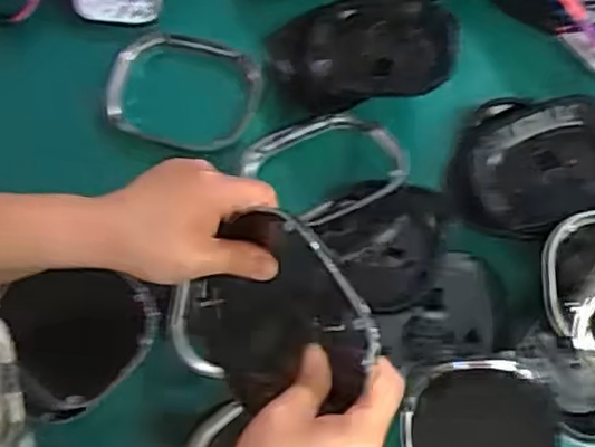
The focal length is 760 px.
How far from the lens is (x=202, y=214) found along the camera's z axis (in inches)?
18.55

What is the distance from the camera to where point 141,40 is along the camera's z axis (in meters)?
0.799

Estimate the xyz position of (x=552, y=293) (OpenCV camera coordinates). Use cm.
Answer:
(21.9, 6.0, 64.5)

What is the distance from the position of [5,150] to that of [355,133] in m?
0.403

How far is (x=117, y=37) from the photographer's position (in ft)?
2.643

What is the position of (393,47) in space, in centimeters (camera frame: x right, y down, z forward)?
(9.4, -17.3, 74.4)

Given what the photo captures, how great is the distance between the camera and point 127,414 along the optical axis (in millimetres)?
677

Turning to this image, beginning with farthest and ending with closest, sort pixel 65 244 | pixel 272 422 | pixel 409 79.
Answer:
pixel 409 79 → pixel 65 244 → pixel 272 422

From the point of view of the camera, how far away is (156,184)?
1.542 feet

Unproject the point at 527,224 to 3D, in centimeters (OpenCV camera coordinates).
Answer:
(20.5, 0.0, 66.9)

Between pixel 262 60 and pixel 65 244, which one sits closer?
pixel 65 244

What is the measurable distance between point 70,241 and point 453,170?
14.83 inches

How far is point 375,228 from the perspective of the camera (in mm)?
702

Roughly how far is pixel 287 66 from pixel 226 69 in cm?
6.8

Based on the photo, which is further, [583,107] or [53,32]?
[53,32]

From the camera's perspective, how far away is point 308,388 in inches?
17.48

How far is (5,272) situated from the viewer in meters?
0.481

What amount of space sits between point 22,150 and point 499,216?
529 mm

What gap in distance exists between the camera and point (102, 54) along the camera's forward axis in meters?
0.813

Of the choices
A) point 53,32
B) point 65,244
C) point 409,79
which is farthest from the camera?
point 53,32

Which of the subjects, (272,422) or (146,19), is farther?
(146,19)

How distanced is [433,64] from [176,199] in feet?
1.195

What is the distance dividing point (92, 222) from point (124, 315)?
0.405 metres
